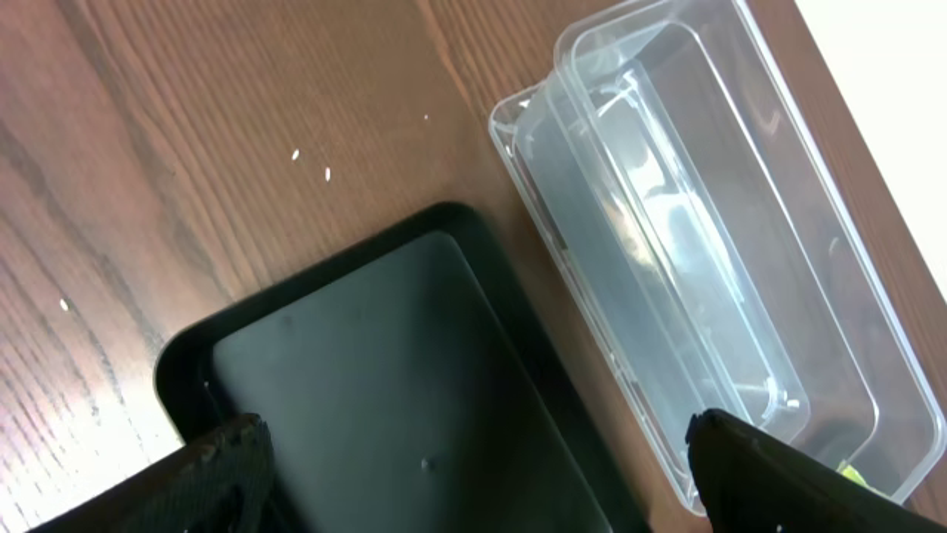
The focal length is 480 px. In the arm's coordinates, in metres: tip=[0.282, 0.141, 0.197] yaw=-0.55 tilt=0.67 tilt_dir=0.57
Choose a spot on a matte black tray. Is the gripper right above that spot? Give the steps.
Matte black tray: pixel (386, 356)
Going straight down, the gripper lands at: (362, 366)
Gap right in the image: about 0.015 m
Gap up in the image: about 0.006 m
Image right, in the arm's axes = (cos(yaw), sin(yaw)) = (cos(-0.55), sin(-0.55)) = (0.853, -0.523)
Image up, in the arm's axes = (-sin(yaw), cos(yaw)) = (0.523, 0.853)
Move = gap right * image right + gap up * image up = 0.015 * (0.853, -0.523) + 0.006 * (0.523, 0.853) = (0.016, -0.003) m
Target = tip + move = (0.282, 0.141) + (0.016, -0.003) = (0.298, 0.138) m
Distance to move = sqrt(0.016^2 + (-0.003)^2) = 0.016 m
Lined up (within 0.02 m)? 0.016 < 0.02, so yes
